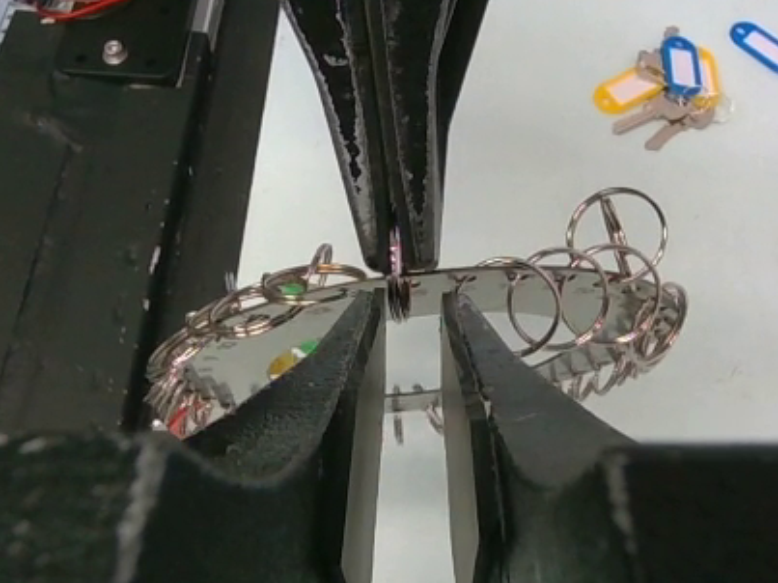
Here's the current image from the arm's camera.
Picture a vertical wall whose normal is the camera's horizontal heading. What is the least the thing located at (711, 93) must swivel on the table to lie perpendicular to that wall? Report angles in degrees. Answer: 14
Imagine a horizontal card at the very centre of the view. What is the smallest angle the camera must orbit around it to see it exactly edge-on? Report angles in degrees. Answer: 67
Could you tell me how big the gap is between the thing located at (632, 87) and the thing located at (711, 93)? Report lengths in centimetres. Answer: 2.0
